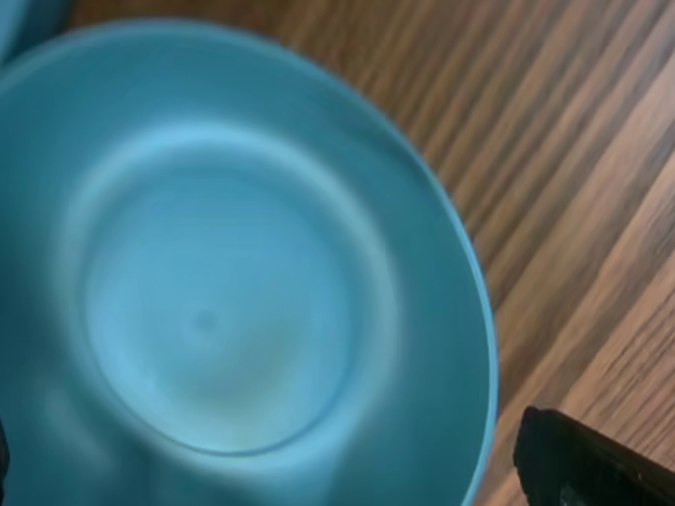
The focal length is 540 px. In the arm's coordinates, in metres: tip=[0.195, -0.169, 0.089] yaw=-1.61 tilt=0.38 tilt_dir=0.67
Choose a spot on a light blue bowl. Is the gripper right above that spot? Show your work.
Light blue bowl: at (198, 285)
Where the gripper would land: (348, 296)
Offset right in the picture ≈ -0.058 m
Offset up in the picture ≈ 0.000 m
Picture right, in the arm's axes = (cos(yaw), sin(yaw)) = (cos(-1.61), sin(-1.61)) = (-0.039, -0.999)
Picture up, in the arm's axes = (-sin(yaw), cos(yaw)) = (0.999, -0.039)
Move = offset right × picture right + offset up × picture up = -0.058 × (-0.039, -0.999) + 0.000 × (0.999, -0.039) = (0.002, 0.058) m
Target = tip + move = (0.195, -0.169) + (0.002, 0.058) = (0.197, -0.111) m
Length of the move = √(0.002² + 0.058²) = 0.058 m
Lined up (within 0.02 m)? 0.058 ≥ 0.02, so no
